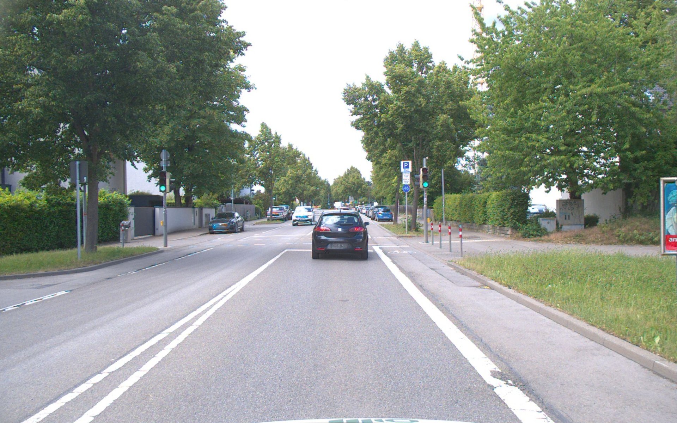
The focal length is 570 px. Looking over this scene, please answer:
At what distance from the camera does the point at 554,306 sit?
8.43 meters

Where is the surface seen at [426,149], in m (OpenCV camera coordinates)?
(4.85, -3.25, 33.28)

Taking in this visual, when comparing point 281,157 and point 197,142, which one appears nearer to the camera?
point 197,142

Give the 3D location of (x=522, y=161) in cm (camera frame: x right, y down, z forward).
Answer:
(771, -190, 2465)

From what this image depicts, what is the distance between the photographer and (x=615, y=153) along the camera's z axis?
2195cm

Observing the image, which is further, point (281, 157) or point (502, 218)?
point (281, 157)

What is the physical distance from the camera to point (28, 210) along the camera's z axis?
967 inches

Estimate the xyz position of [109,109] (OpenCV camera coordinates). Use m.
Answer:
(-6.83, -2.76, 16.61)

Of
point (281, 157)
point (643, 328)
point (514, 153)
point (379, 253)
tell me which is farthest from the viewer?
point (281, 157)

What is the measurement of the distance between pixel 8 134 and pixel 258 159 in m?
45.2

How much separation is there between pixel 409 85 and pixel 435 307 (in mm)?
23777

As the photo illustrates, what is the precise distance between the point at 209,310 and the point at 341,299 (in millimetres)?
2304

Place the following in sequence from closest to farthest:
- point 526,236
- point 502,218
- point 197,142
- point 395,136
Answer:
point 526,236 → point 502,218 → point 395,136 → point 197,142

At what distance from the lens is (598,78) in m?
22.1

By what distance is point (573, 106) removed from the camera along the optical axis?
2142cm

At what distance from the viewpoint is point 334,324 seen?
7619mm

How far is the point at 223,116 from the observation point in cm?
4088

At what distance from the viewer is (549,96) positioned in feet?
77.5

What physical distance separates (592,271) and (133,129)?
44.9 feet

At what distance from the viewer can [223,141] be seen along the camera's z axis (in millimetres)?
41458

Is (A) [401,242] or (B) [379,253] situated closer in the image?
(B) [379,253]

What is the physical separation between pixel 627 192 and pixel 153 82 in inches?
838

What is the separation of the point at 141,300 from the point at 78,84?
8.57 metres
